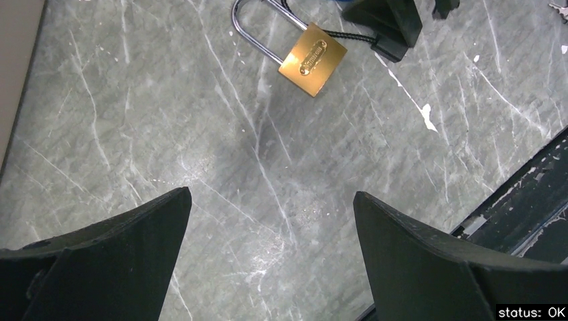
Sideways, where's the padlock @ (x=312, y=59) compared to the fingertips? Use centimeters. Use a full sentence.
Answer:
In the left-right direction, the padlock @ (x=312, y=59) is displaced from the claw by 3.3 cm right.
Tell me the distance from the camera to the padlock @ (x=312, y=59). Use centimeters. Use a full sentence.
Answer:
Along the camera's viewing axis, the padlock @ (x=312, y=59) is 28.0 cm out.
